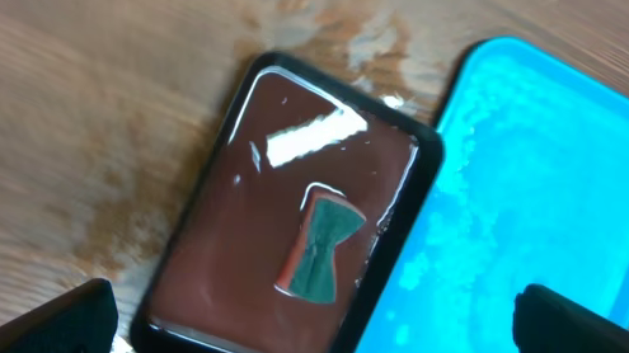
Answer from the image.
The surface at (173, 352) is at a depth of 0.360 meters.
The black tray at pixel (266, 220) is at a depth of 0.374 meters.
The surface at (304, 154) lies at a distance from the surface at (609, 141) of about 0.335 meters.
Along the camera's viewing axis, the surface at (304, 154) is 0.373 meters out.
